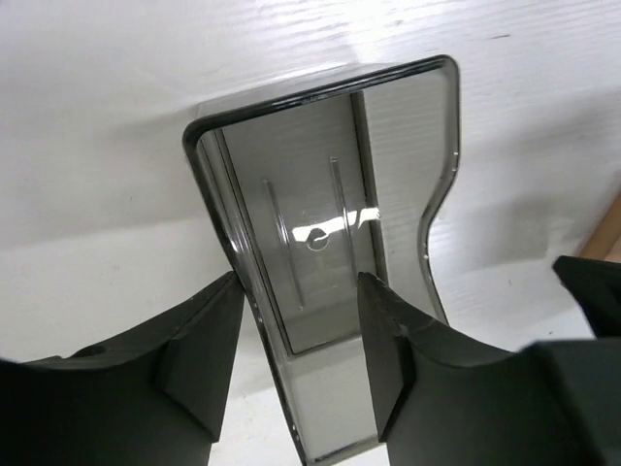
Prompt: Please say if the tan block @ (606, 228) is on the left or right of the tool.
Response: right

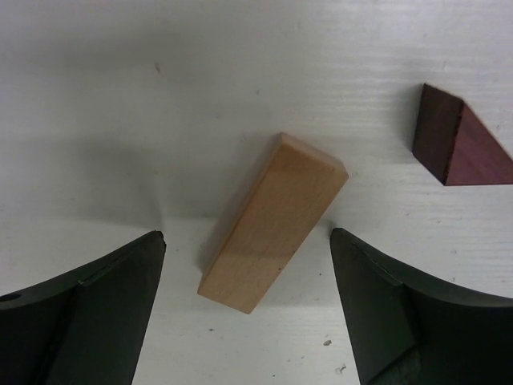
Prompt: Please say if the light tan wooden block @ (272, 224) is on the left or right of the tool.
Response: right

